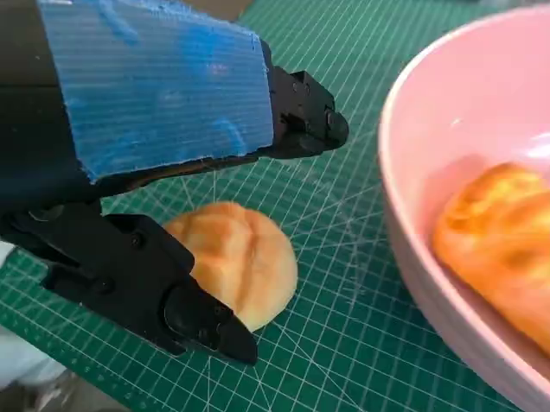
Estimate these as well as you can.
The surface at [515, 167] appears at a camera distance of 16.8 cm.
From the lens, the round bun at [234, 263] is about 15.1 cm away.
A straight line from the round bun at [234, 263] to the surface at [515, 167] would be 14.6 cm long.
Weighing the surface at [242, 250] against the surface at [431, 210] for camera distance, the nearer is the surface at [242, 250].
